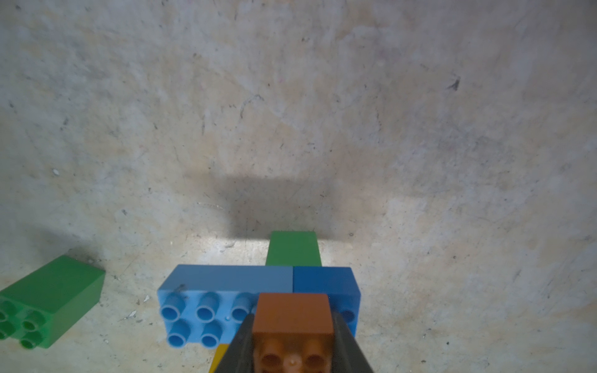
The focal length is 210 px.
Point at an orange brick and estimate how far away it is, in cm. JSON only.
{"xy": [293, 327], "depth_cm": 7.6}
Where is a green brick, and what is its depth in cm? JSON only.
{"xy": [50, 298], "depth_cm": 13.0}
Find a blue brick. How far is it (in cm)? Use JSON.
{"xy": [208, 297], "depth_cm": 9.2}
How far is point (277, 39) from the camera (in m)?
0.106
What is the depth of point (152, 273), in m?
0.155
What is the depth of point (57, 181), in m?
0.131
